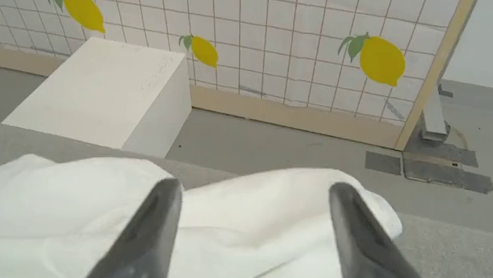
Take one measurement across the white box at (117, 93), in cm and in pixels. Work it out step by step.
Physical size: about 29.2 cm
Edge pixels: (46, 79), (191, 109)
Apparent size = sqrt((191 - 46)^2 + (109 - 79)^2) = 148 px
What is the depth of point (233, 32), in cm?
72.7
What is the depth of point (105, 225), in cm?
23.5
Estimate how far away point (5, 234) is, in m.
0.237
